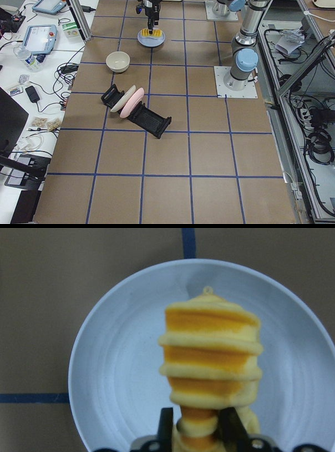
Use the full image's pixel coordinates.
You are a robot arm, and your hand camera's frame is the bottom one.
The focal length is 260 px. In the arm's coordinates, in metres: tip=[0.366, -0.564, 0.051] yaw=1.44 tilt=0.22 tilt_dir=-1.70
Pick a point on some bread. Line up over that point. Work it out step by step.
Bread: at (210, 352)
Going straight down, the gripper lands at: (198, 424)
Error right in the image ≈ 0.007 m
Error up in the image ≈ 0.045 m
Image right, in the arm's axes = (cos(yaw), sin(yaw)) = (cos(1.44), sin(1.44)) = (0.130, 0.991)
Image up, in the arm's axes = (-sin(yaw), cos(yaw)) = (-0.991, 0.130)
Move = error right × image right + error up × image up = 0.007 × (0.130, 0.991) + 0.045 × (-0.991, 0.130) = (-0.044, 0.013) m
New position = tip + move = (0.366, -0.564) + (-0.044, 0.013) = (0.322, -0.551) m
Length of the move = √((-0.044)² + 0.013²) = 0.046 m
Lined up to begin with (within 0.02 m)? 0.046 ≥ 0.02, so no
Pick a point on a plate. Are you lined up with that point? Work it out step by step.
Plate: at (122, 364)
Going straight down, the gripper lands at: (198, 424)
Error right in the image ≈ -0.074 m
Error up in the image ≈ 0.024 m
Image right, in the arm's axes = (cos(yaw), sin(yaw)) = (cos(1.44), sin(1.44)) = (0.130, 0.991)
Image up, in the arm's axes = (-sin(yaw), cos(yaw)) = (-0.991, 0.130)
Move = error right × image right + error up × image up = -0.074 × (0.130, 0.991) + 0.024 × (-0.991, 0.130) = (-0.033, -0.070) m
New position = tip + move = (0.366, -0.564) + (-0.033, -0.070) = (0.333, -0.634) m
Length of the move = √((-0.033)² + (-0.070)²) = 0.077 m
Lined up (within 0.02 m)? 0.077 ≥ 0.02, so no
